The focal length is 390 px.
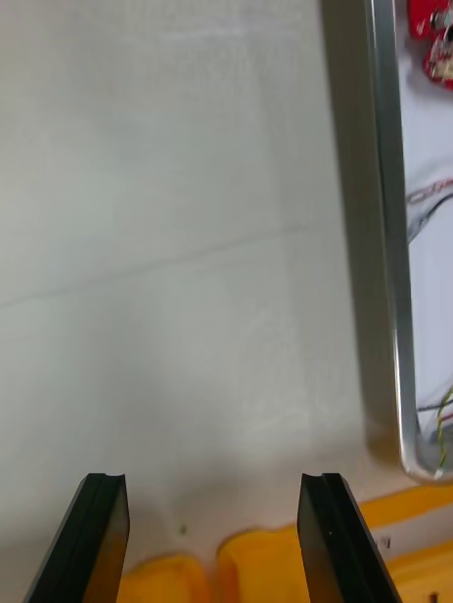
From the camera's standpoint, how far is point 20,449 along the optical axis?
22.3cm

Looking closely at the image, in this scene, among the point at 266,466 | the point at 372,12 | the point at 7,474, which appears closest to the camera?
the point at 372,12

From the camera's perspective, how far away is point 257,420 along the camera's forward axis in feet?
0.80

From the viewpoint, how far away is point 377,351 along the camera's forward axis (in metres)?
0.24

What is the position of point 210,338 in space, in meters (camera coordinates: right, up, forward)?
(-0.009, -0.021, 0.219)

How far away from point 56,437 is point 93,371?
0.163 feet

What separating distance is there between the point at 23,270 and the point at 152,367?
85mm

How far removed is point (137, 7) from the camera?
158 mm

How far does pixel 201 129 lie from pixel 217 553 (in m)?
0.29

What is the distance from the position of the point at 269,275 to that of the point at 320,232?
3.6cm

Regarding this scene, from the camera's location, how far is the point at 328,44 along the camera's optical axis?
178 mm

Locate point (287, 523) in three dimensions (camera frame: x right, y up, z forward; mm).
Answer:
(45, -164, 285)

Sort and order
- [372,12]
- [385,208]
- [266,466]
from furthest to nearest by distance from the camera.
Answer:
[266,466]
[385,208]
[372,12]

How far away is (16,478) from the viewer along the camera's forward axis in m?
0.23

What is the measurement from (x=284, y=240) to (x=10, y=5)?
0.516 ft

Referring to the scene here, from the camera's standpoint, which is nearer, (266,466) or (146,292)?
(146,292)

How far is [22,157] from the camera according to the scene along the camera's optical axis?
17.0 centimetres

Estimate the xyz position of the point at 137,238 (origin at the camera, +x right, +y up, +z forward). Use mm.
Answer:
(-45, 31, 193)

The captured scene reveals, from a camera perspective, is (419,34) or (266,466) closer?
(419,34)

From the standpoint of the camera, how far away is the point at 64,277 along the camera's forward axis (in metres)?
0.19

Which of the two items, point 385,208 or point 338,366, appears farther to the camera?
point 338,366

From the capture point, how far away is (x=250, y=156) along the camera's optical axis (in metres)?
0.19

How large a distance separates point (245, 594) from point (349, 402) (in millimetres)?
141
